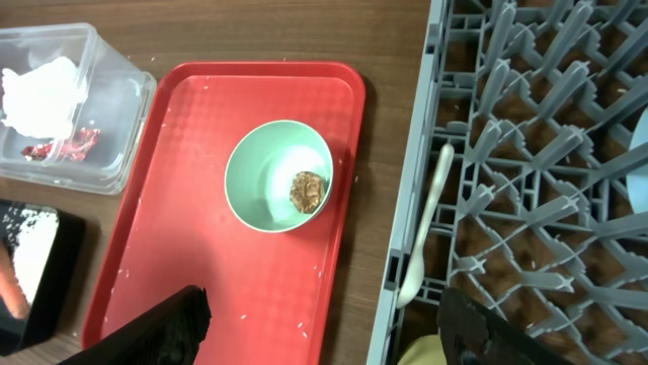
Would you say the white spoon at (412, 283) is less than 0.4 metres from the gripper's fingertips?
yes
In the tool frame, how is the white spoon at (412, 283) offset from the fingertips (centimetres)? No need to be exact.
You'd move 8 centimetres right, 12 centimetres down and 14 centimetres forward.
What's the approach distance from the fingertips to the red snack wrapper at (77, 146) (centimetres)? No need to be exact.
Around 30 centimetres to go.
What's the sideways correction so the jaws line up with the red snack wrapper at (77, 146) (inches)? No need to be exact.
Probably 12 inches left.
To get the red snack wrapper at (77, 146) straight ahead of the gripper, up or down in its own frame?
Go down.
